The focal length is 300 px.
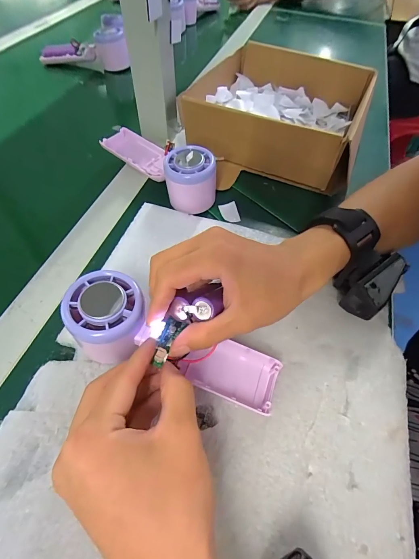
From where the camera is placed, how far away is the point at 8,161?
67.7 cm

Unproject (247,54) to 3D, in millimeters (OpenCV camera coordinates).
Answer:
(59, -353, 478)

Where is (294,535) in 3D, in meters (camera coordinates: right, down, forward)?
(0.052, 0.157, 0.187)

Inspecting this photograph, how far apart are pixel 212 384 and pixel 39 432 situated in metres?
0.127

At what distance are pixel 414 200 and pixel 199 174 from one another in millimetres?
208

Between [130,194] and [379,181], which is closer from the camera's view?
[379,181]

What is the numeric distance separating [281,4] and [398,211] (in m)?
0.852

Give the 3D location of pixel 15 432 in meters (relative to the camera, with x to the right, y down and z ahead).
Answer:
(-0.136, 0.107, 0.213)

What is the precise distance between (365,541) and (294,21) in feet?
3.330

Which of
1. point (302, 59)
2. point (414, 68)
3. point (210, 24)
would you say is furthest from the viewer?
point (414, 68)

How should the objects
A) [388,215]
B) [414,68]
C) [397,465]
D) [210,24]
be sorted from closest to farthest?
[397,465]
[388,215]
[210,24]
[414,68]

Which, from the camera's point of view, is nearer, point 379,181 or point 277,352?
point 277,352

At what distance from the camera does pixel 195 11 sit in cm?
71.5

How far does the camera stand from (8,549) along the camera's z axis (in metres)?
0.179

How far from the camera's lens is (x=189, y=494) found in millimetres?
142

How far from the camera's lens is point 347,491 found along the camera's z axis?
0.661 feet

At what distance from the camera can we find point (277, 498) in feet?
0.650

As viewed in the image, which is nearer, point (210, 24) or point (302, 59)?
point (302, 59)

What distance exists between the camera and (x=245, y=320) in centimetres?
20.3

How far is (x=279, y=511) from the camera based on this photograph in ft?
0.636

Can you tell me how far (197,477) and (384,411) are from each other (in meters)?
0.159

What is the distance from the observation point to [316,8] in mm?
835

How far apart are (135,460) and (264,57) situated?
55.8 centimetres
